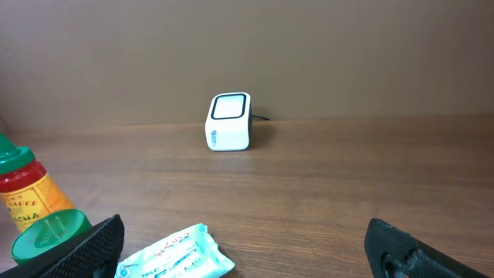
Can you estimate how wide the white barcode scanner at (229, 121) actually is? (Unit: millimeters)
It measures about 94 mm.
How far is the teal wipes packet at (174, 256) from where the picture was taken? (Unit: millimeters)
Close to 271 mm.
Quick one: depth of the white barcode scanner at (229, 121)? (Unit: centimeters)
Maybe 50.3 cm.
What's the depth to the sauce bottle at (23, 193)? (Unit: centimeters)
Somewhere near 27.2 cm.
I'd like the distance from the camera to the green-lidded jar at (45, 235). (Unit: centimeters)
Roughly 24.7 cm from the viewpoint.
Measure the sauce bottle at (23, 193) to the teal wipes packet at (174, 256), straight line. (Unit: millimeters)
Approximately 180 mm.
